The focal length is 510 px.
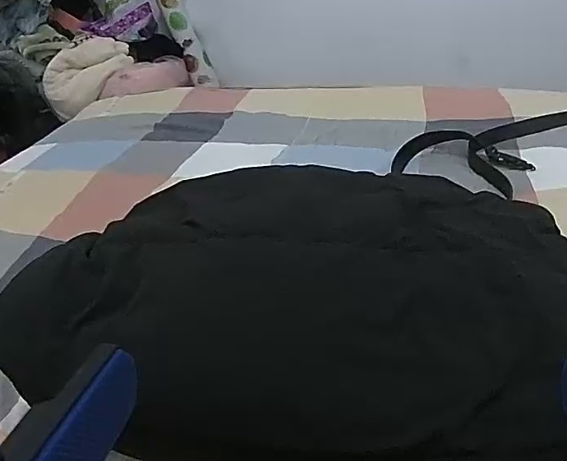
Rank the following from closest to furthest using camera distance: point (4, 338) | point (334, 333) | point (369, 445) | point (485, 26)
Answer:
1. point (369, 445)
2. point (334, 333)
3. point (4, 338)
4. point (485, 26)

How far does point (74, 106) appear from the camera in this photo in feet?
6.725

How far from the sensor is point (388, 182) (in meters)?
0.496

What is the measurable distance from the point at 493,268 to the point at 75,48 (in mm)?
2199

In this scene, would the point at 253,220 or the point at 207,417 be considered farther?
the point at 253,220

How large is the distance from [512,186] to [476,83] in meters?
1.445

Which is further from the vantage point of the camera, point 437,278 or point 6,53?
point 6,53

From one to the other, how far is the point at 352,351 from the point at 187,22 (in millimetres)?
2216

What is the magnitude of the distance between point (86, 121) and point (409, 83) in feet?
4.473

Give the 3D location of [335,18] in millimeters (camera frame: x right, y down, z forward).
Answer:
(208, -906, 2033)

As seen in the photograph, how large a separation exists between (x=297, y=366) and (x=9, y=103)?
2.178m

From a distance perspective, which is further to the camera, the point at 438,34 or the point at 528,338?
the point at 438,34

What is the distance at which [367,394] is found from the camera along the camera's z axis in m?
0.312

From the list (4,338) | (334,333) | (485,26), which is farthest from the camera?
(485,26)

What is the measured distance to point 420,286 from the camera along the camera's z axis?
0.356 meters

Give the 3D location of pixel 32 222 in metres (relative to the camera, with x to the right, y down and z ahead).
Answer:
(-0.459, -0.010, 0.843)

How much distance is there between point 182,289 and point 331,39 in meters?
1.944

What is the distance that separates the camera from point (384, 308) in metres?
0.345

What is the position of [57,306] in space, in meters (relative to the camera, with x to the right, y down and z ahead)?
(-0.190, 0.064, 0.391)

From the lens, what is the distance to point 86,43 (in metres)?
2.073

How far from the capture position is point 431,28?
1916 millimetres

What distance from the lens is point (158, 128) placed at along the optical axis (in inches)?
46.30

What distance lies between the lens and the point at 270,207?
444 mm
